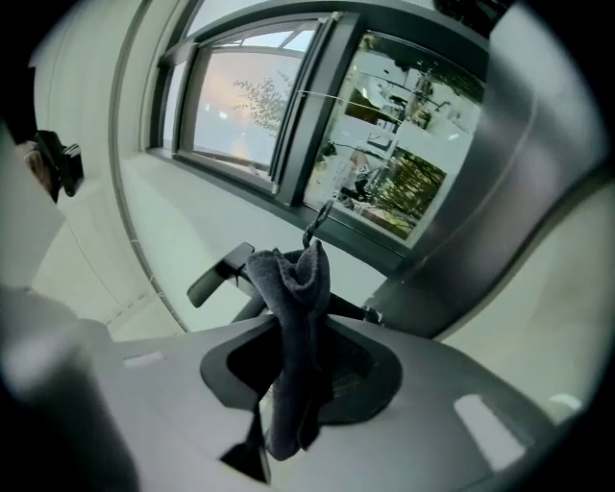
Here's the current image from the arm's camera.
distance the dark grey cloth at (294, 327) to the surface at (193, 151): 105.1 centimeters
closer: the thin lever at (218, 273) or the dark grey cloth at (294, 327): the dark grey cloth
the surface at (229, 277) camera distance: 15.5 centimeters
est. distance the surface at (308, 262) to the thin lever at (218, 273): 11.1 centimeters
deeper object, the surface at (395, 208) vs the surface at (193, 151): the surface at (193, 151)
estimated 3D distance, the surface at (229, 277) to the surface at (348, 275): 30.7 centimeters
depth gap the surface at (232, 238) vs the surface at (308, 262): 24.0 centimeters
